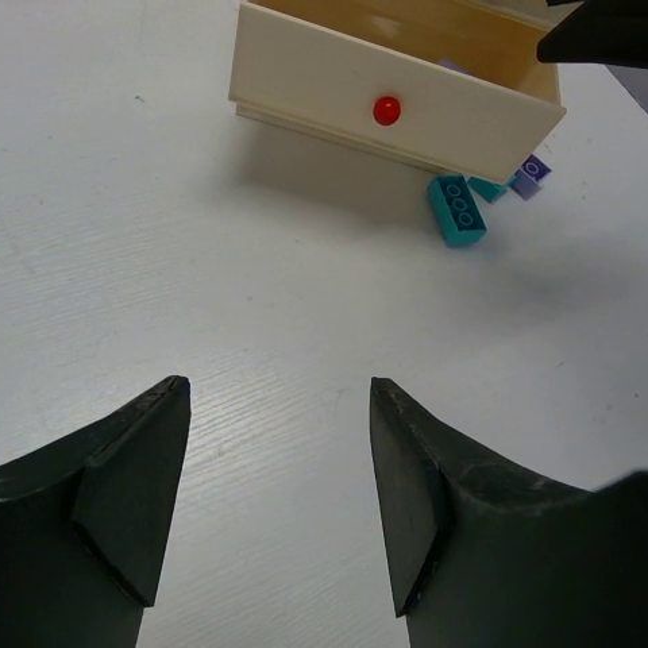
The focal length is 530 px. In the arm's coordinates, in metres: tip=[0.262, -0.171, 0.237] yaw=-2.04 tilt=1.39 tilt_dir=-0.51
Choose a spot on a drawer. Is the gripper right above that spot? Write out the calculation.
Drawer: at (316, 61)
Where the gripper would land: (206, 517)
Gap right in the image ≈ 0.035 m
Gap up in the image ≈ 0.267 m
Image right, in the arm's axes = (cos(yaw), sin(yaw)) = (cos(-2.04), sin(-2.04)) = (-0.452, -0.892)
Image up, in the arm's axes = (-sin(yaw), cos(yaw)) = (0.892, -0.452)
Move = gap right × image right + gap up × image up = 0.035 × (-0.452, -0.892) + 0.267 × (0.892, -0.452) = (0.222, -0.152) m
Target = tip + move = (0.262, -0.171) + (0.222, -0.152) = (0.484, -0.323) m
Length of the move = √(0.222² + (-0.152)²) = 0.269 m
Lined up (within 0.02 m)? 0.269 ≥ 0.02, so no
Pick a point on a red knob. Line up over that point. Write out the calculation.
Red knob: at (389, 108)
Where the gripper would land: (206, 517)
Gap right in the image ≈ 0.091 m
Gap up in the image ≈ 0.254 m
Image right, in the arm's axes = (cos(yaw), sin(yaw)) = (cos(-2.04), sin(-2.04)) = (-0.452, -0.892)
Image up, in the arm's axes = (-sin(yaw), cos(yaw)) = (0.892, -0.452)
Move = gap right × image right + gap up × image up = 0.091 × (-0.452, -0.892) + 0.254 × (0.892, -0.452) = (0.185, -0.196) m
Target = tip + move = (0.262, -0.171) + (0.185, -0.196) = (0.447, -0.367) m
Length of the move = √(0.185² + (-0.196)²) = 0.270 m
Lined up before moving (within 0.02 m)? 0.270 ≥ 0.02, so no
